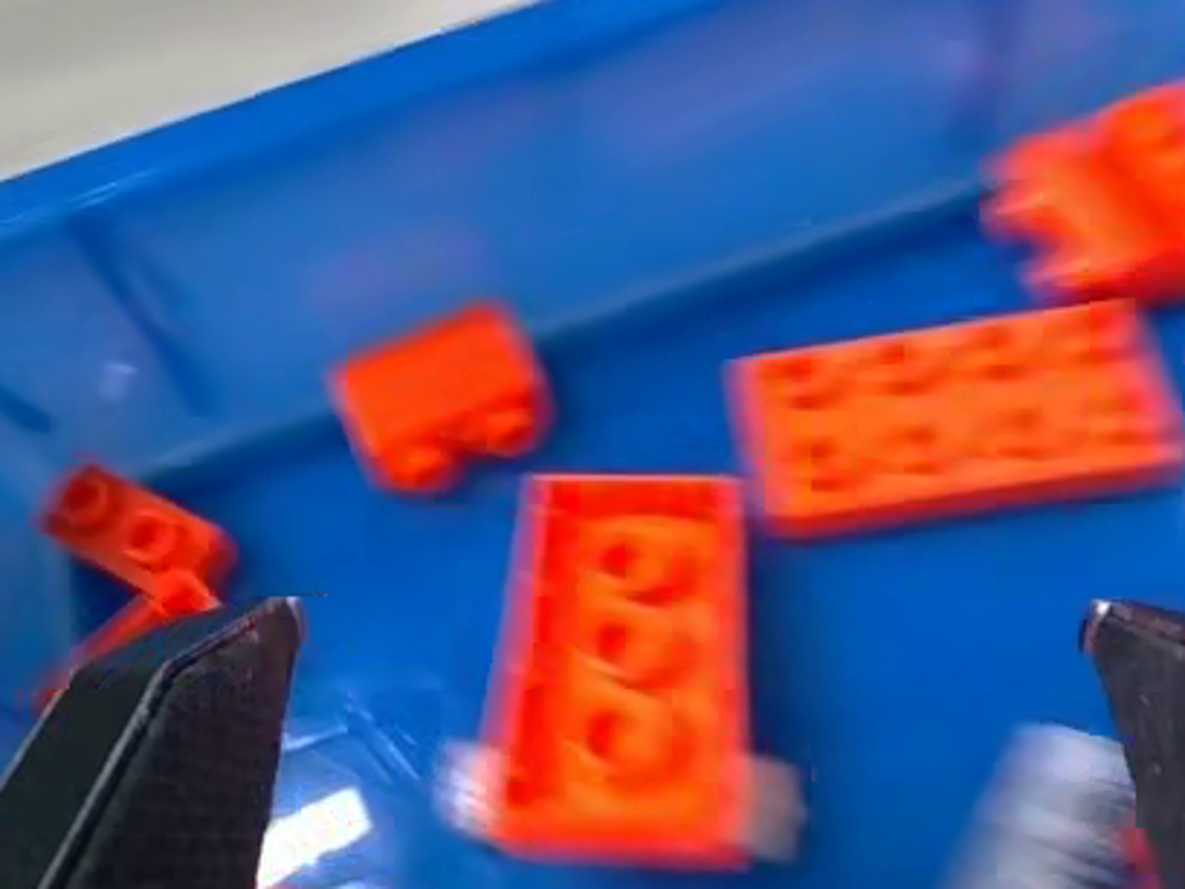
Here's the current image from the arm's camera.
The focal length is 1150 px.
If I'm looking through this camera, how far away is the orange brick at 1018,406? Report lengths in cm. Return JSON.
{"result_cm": 17.7}
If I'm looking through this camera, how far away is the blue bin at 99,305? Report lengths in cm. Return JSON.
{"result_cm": 17.5}
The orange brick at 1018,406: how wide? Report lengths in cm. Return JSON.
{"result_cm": 3.0}
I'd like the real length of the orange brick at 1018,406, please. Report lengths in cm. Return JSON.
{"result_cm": 7.1}
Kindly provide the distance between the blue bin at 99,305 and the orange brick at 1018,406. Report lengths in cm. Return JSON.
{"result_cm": 14.3}
